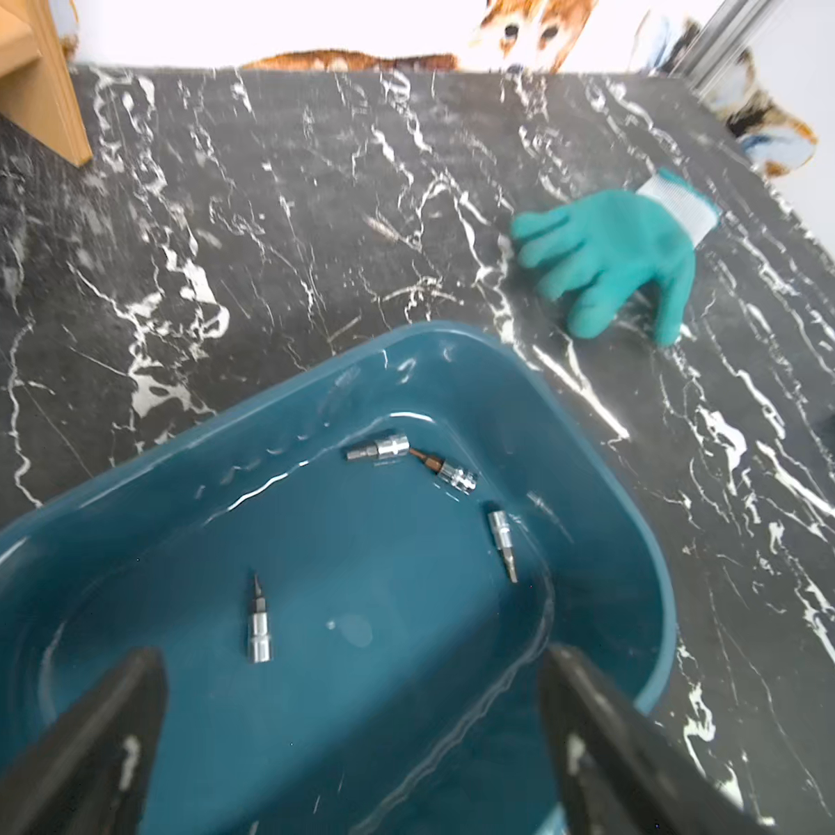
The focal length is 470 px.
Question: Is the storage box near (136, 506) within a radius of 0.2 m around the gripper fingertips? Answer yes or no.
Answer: Yes

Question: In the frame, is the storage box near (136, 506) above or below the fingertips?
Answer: Above

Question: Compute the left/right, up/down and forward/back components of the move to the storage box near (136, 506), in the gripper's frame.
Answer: 0.084 m to the left, 0.025 m down and 0.082 m forward

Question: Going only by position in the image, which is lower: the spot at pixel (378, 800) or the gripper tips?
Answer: The spot at pixel (378, 800)

